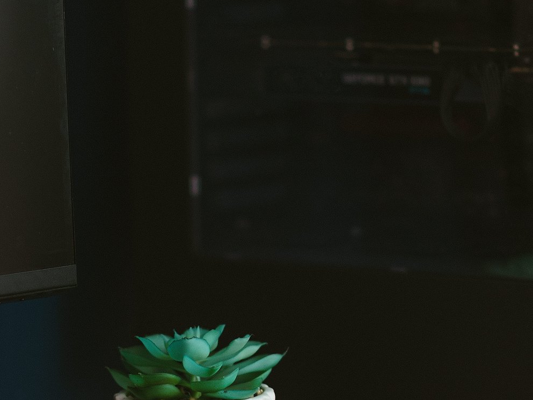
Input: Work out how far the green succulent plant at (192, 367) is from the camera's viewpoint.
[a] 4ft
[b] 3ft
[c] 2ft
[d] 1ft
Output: [a]
